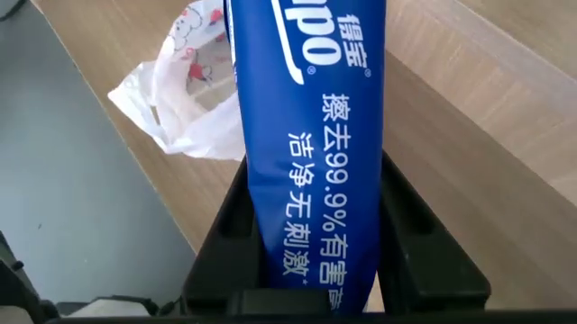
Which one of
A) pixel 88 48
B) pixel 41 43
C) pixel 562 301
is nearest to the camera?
pixel 562 301

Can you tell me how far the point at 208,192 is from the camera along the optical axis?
1.493 feet

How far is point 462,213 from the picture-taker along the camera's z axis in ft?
1.440

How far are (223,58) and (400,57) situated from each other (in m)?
0.322

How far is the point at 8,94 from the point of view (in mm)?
1400

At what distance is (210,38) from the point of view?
51.8 centimetres

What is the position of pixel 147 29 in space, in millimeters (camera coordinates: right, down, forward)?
(-285, -266, 589)

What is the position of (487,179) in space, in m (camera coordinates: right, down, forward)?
(0.306, 0.028, 0.455)

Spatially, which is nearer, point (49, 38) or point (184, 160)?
point (184, 160)

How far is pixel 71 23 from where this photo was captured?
1.967 ft

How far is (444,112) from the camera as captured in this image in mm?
498

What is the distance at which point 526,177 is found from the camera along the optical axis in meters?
0.451

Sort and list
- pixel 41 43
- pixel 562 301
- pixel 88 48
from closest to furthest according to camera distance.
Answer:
pixel 562 301
pixel 88 48
pixel 41 43

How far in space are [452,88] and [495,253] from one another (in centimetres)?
25.6

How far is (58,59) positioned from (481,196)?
1.902 m

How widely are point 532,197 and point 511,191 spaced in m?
0.031

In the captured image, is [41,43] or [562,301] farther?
[41,43]

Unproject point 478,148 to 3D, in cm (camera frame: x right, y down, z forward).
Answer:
(30.3, -2.1, 47.3)

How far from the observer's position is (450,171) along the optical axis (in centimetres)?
46.2

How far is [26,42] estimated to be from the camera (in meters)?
1.541

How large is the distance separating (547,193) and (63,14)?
0.945 metres

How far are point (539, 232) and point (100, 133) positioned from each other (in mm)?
1524

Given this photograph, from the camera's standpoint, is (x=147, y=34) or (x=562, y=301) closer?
(x=562, y=301)
